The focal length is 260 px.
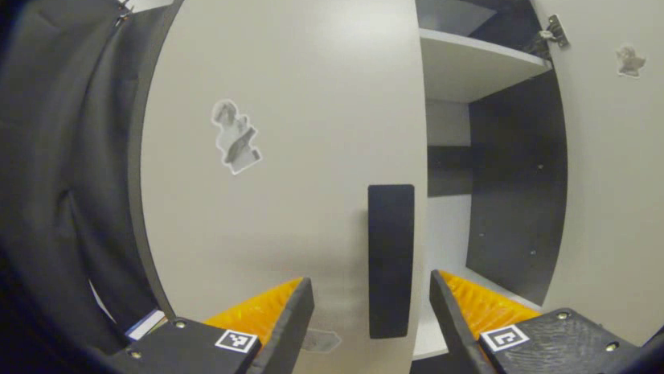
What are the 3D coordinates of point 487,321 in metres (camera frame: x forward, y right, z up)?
(0.082, 0.063, -0.070)

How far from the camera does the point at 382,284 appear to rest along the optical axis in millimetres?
165

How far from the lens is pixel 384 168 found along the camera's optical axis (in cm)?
19.9

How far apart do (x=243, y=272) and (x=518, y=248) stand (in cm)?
43.4

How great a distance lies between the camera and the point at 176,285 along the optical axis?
201mm

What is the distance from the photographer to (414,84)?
0.642 feet

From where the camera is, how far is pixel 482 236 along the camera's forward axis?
473 millimetres

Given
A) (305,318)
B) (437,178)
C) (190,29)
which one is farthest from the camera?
(437,178)

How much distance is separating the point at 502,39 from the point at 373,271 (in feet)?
1.590

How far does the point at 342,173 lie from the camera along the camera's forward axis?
0.651 feet

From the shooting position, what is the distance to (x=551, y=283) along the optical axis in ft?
0.884

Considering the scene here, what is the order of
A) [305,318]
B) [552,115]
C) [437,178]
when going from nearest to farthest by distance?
[305,318]
[552,115]
[437,178]

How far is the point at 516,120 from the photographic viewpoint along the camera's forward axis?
0.343 metres

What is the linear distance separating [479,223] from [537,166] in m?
0.213

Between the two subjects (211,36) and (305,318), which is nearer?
(305,318)

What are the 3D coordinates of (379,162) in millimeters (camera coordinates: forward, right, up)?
(199, 37, 21)

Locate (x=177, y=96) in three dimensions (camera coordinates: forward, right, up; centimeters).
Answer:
(19.0, -14.4, 8.5)

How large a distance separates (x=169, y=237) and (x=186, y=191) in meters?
0.055

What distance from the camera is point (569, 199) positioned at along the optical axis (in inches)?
9.64

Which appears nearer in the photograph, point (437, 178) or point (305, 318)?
point (305, 318)

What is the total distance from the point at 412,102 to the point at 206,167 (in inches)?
7.19

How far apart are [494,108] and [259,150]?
438 mm

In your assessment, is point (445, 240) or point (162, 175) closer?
point (162, 175)
